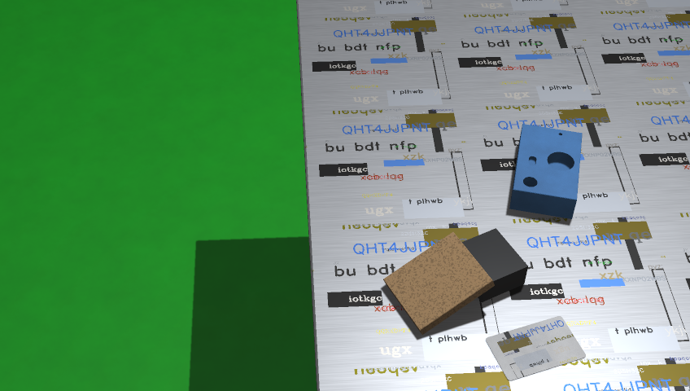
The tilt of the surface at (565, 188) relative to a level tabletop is 0°.
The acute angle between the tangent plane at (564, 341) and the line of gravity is 90°.
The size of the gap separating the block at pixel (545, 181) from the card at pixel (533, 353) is 13.9 cm.
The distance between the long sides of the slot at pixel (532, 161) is 0.9 cm.
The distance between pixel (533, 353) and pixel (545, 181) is 21.4 cm.
